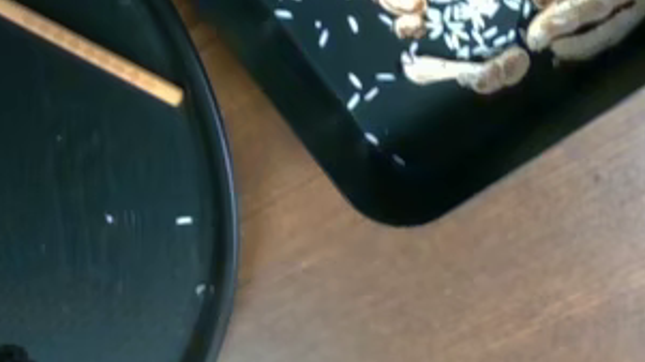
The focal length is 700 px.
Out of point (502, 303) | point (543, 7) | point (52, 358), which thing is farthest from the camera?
point (52, 358)

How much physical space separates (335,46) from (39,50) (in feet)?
0.421

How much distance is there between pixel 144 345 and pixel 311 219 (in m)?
0.106

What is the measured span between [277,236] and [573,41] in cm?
15.0

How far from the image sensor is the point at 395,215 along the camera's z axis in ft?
0.859

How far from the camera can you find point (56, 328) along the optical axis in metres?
0.350

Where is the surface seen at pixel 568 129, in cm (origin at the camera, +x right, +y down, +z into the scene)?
(8.8, -1.8, 24.2)

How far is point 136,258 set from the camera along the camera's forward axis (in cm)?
32.7

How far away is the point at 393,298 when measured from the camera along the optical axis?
0.314 meters

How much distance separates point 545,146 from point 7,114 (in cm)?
23.1

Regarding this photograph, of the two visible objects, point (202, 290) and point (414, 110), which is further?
point (202, 290)

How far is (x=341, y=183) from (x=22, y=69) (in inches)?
5.99

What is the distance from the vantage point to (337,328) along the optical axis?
32.5 centimetres

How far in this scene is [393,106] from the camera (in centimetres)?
28.1

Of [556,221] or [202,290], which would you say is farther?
[202,290]

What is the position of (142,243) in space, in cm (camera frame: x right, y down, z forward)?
(-8.1, 2.8, 32.3)

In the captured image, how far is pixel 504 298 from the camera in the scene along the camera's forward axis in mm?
305

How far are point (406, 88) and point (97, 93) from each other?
5.21 inches

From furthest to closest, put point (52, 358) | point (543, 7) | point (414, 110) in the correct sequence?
point (52, 358) > point (414, 110) > point (543, 7)

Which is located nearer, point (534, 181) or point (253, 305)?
point (534, 181)

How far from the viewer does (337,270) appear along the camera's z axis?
31.4 centimetres

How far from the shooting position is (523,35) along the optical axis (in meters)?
0.261

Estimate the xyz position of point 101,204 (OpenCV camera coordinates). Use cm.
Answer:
(-9.9, 1.0, 32.1)
